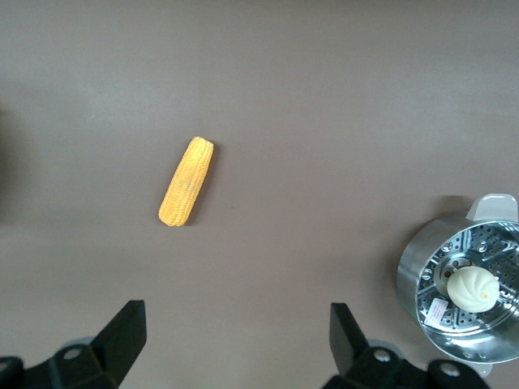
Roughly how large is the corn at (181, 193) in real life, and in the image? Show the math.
True size ≈ 15.4 cm
Opposite edges: (168, 225), (205, 139)
Size in pixels = √((205 − 168)² + (225 − 139)²) = 94 px
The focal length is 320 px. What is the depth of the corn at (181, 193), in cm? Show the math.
Depth = focal length × true size / size in pixels = 320 × 15.4 / 94 = 52.4 cm
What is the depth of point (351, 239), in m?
0.56
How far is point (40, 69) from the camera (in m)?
0.53
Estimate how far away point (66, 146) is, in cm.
54.4
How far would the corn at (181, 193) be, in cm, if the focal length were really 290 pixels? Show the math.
Depth = focal length × true size / size in pixels = 290 × 15.4 / 94 = 47.5 cm
